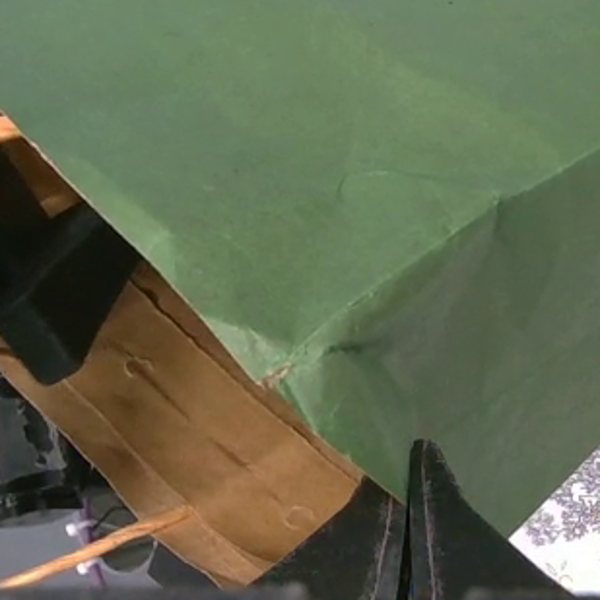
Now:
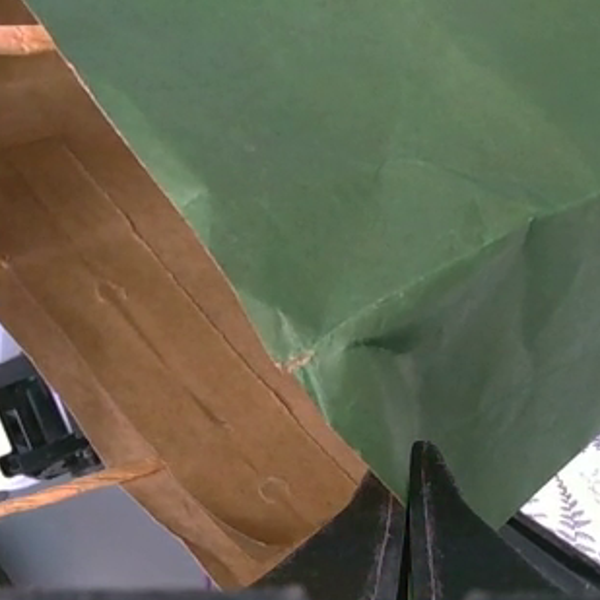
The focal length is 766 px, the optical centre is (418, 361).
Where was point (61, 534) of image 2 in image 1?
out of view
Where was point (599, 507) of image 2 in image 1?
out of view
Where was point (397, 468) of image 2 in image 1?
on the gripper
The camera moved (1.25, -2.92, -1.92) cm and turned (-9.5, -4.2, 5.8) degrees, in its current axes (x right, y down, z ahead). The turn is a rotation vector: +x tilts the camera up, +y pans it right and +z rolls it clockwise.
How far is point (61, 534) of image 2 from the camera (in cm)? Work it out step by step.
In image 1: out of view, so can't triangulate
Depth ≈ 72.7 cm
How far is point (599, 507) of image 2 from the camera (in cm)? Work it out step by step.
In image 1: out of view, so can't triangulate
Depth ≈ 39.4 cm
